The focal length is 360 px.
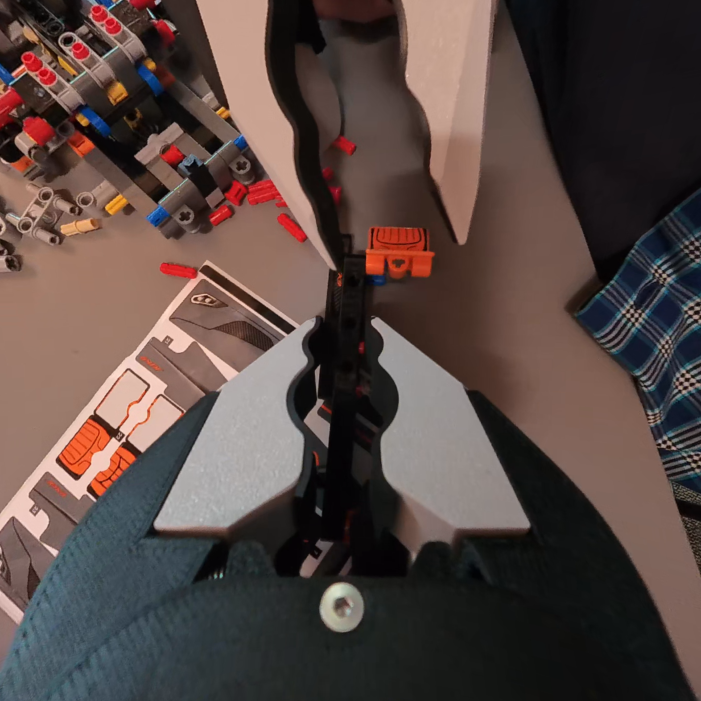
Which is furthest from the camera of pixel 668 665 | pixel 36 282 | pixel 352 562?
pixel 36 282

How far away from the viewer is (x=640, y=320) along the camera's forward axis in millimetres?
139

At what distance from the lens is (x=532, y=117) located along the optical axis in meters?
0.168

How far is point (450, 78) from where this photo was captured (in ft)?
0.311

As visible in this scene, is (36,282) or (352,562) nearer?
(352,562)

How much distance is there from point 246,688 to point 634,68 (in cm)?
20.1

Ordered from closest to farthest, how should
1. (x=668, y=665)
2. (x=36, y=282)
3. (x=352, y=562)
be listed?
(x=668, y=665) → (x=352, y=562) → (x=36, y=282)

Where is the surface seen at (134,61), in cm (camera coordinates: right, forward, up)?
(-8.7, 14.6, 11.6)

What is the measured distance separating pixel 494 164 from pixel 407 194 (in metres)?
0.042

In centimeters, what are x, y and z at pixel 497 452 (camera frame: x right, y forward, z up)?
(3.2, 7.7, -2.2)

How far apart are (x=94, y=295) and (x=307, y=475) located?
145mm

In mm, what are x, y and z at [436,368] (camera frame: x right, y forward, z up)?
(25, 103, -5)

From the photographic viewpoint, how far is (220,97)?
0.120 meters

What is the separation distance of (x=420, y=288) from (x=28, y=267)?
0.177m

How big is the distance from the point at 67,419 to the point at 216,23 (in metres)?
0.156

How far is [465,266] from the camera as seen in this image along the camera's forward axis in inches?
6.21

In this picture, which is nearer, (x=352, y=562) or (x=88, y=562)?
(x=88, y=562)

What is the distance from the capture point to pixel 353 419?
0.126m

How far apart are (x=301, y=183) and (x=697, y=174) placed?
0.136 meters

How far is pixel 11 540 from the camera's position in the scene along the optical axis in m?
0.142

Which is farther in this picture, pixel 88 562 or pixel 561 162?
pixel 561 162

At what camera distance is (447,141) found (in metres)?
0.102

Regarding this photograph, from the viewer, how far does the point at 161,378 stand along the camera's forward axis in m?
0.152
